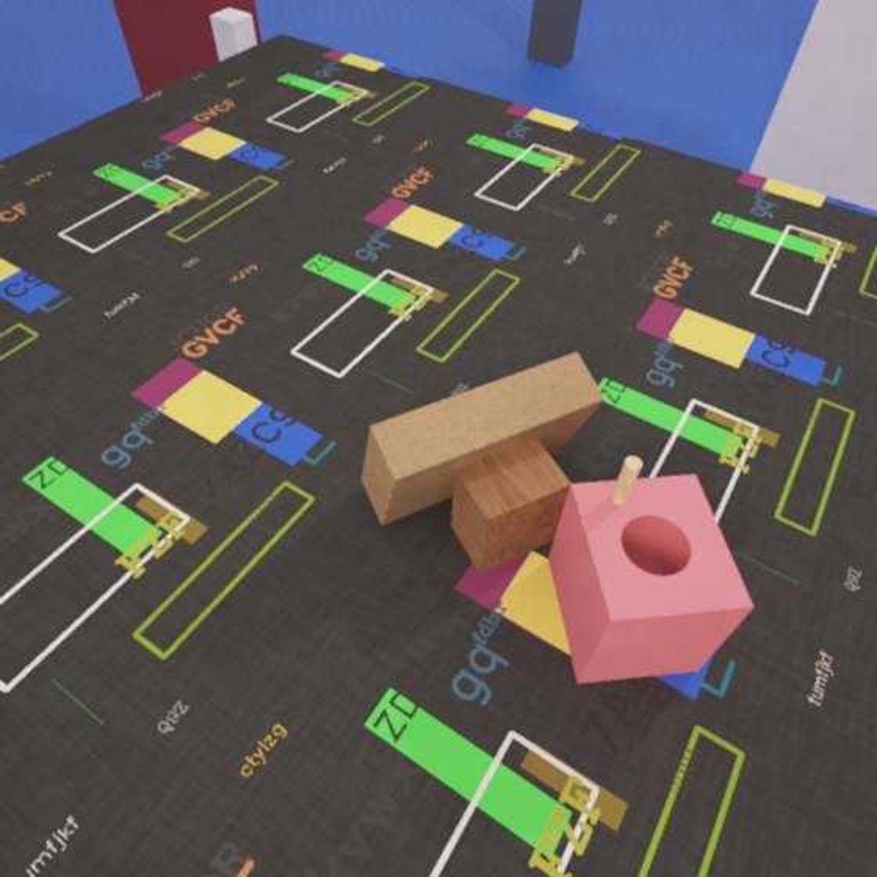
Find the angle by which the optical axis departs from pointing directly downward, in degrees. 40
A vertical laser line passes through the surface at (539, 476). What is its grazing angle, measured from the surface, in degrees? 90
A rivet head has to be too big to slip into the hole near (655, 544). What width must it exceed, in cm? 3.3
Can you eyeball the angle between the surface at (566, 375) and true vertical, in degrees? 72
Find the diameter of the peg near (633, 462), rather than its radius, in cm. 0.8
